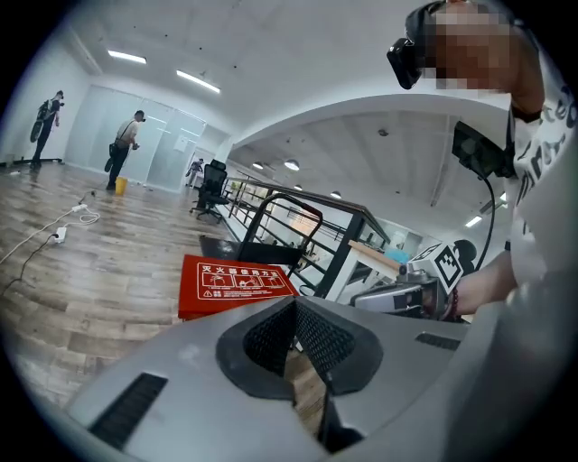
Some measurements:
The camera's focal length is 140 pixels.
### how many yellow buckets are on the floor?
There is one yellow bucket on the floor.

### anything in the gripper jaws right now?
No, the jaws look empty.

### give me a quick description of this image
A fisheye view over a gripper shows a bright room with a wood-look floor, a red box with white Chinese text, a dark railing, a person close by on the right and other people standing in the background.

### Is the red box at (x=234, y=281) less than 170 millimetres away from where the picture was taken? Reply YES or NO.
NO.

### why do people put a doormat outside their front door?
So people can wipe dirt and water off their shoes before coming inside.

